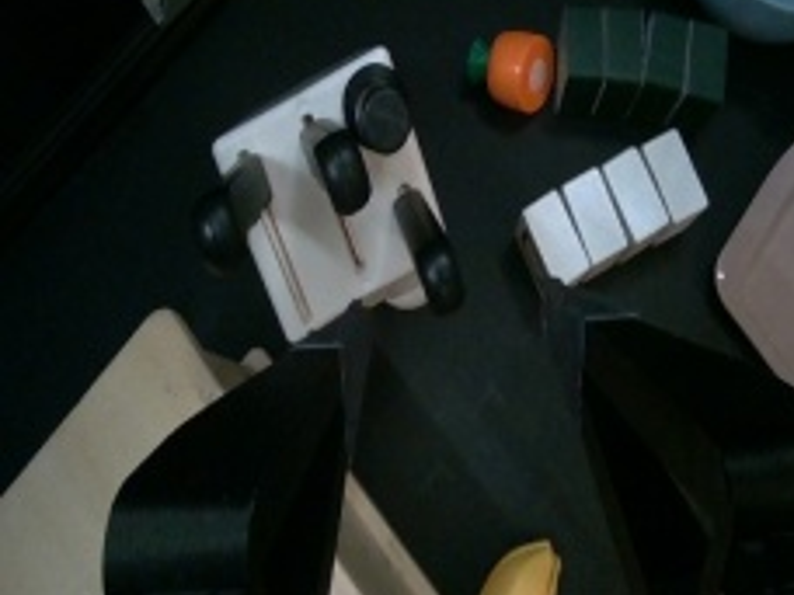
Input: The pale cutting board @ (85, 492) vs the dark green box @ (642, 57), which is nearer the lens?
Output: The pale cutting board.
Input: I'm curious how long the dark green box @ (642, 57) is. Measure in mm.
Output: ~89 mm.
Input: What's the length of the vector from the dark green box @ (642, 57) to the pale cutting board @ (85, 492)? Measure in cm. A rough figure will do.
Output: ~30 cm.
